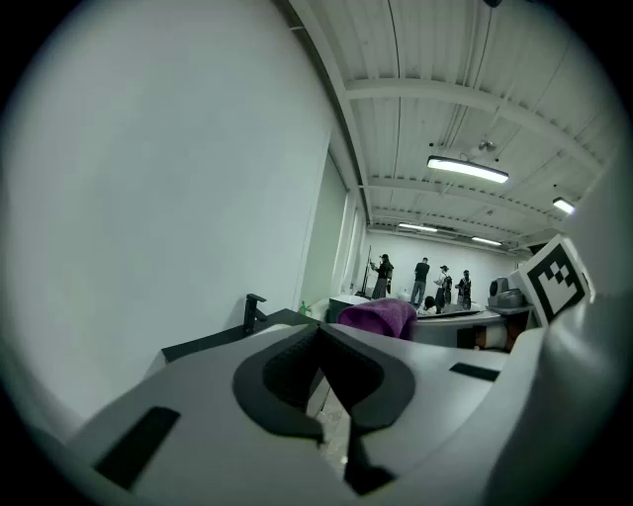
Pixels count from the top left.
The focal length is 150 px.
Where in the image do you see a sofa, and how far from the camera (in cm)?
This photo doesn't show any sofa.
Point to a faucet.
(x=255, y=312)
Pixel (x=331, y=153) vs pixel (x=370, y=222): is the first one farther from the camera?
No.
Of pixel (x=188, y=230) and pixel (x=232, y=249), which is a longer way from the camera?
Pixel (x=232, y=249).
